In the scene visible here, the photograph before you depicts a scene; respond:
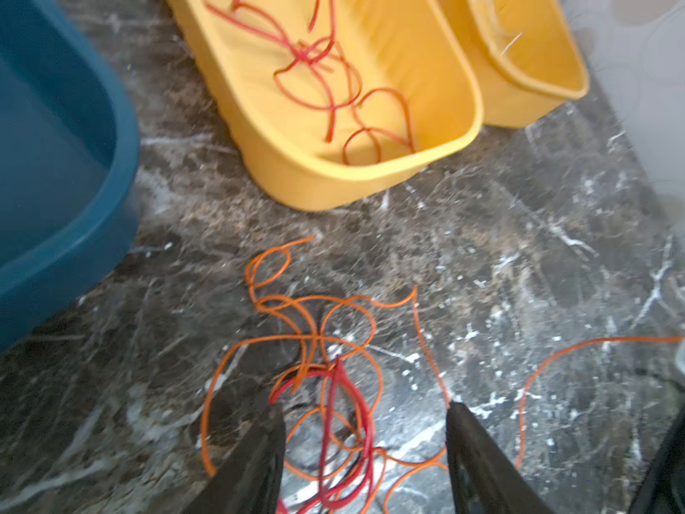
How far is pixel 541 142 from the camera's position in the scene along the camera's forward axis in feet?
1.09

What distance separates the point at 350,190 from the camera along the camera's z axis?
0.16m

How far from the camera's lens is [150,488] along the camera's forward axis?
0.13 metres

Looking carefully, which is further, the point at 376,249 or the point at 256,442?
the point at 376,249

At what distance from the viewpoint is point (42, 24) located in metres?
0.11

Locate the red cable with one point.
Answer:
(340, 413)

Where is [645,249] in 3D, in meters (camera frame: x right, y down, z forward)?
(0.424, -0.010, 0.367)

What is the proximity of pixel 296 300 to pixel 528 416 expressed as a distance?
0.662 ft

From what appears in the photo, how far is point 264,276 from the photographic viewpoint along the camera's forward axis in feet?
0.56

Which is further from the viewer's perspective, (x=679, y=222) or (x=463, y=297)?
(x=679, y=222)

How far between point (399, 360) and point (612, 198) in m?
0.41

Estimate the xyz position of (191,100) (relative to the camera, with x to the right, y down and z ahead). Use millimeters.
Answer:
(-91, -90, 184)

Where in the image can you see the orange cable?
(278,306)

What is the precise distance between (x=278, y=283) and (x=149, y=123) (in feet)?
0.36

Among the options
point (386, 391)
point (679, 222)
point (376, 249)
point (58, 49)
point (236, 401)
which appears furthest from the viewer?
point (679, 222)

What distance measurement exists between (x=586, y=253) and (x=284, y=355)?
13.67 inches

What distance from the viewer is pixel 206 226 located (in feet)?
0.55

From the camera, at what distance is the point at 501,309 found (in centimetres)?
23.4

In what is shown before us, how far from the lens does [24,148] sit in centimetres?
14.2
